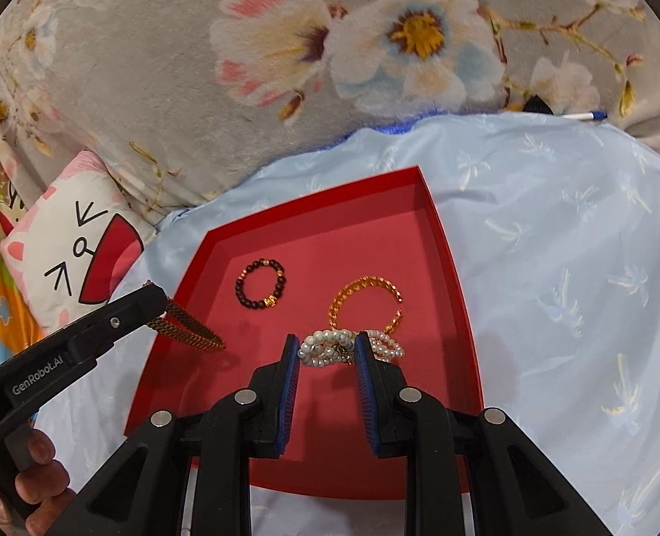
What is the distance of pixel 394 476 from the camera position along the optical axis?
0.403 ft

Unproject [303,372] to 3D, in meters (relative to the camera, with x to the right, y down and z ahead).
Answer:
(-0.019, 0.076, 0.194)

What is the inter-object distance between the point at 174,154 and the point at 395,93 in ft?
1.214

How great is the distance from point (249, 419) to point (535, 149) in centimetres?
32.2

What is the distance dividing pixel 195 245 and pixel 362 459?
1.183ft

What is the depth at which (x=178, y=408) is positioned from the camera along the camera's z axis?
0.668 ft

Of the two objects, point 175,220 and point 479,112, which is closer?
point 479,112

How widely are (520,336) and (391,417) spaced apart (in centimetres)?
13.2

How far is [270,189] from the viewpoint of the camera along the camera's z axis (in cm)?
36.7

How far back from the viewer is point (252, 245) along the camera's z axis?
12.36 inches

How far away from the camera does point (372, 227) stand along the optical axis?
0.881ft

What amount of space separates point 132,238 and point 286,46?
44.1cm

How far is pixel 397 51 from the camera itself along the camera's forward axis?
25.6cm

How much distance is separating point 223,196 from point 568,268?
1.605ft

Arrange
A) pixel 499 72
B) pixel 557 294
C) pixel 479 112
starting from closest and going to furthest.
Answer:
pixel 557 294, pixel 499 72, pixel 479 112

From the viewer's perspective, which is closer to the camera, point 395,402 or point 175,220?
point 395,402

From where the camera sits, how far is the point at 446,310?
0.182 metres

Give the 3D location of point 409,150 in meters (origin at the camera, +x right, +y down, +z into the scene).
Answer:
(0.086, -0.127, 0.277)

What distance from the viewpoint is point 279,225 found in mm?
290

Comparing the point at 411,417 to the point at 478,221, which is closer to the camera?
the point at 411,417

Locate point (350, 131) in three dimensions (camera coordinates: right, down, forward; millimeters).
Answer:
(30, -198, 371)

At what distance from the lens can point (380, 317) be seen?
0.656 ft

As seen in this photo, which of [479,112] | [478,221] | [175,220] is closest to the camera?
[478,221]
